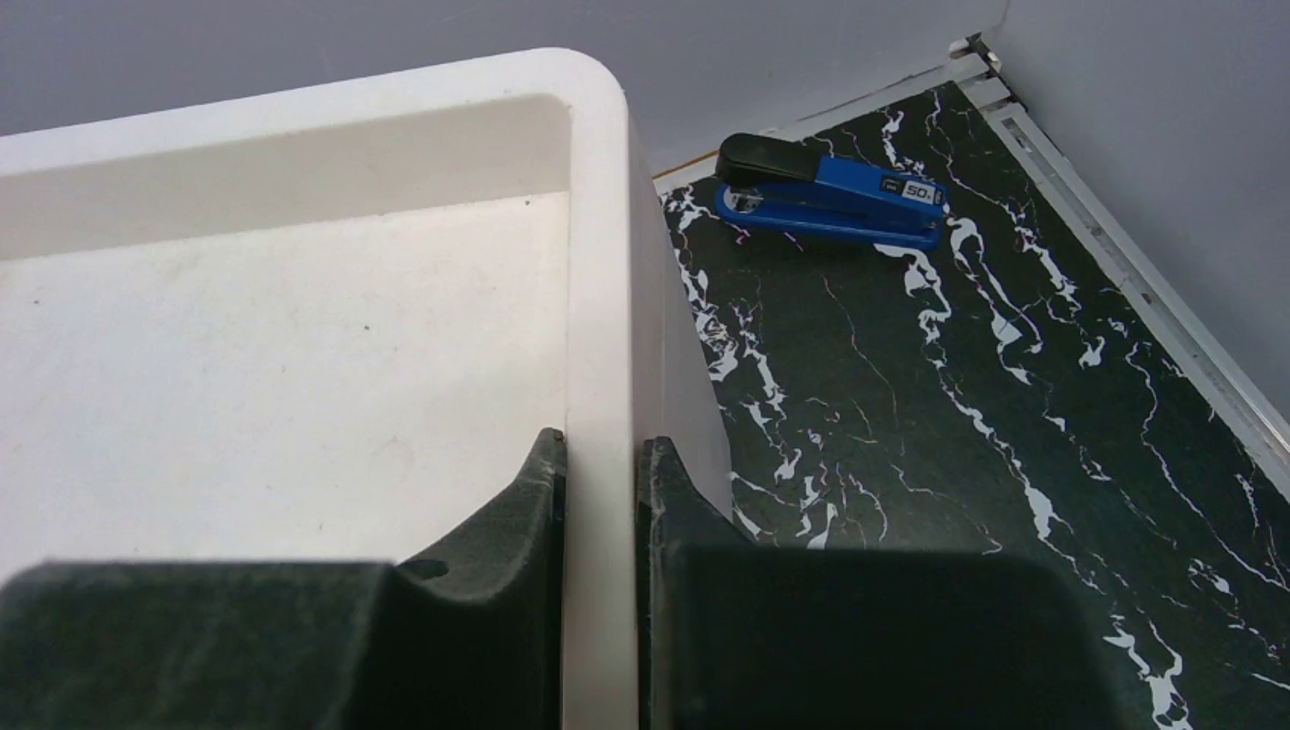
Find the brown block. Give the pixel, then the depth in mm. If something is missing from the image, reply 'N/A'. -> N/A
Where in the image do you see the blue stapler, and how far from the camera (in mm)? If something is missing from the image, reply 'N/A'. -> x=829, y=195, 431 millimetres
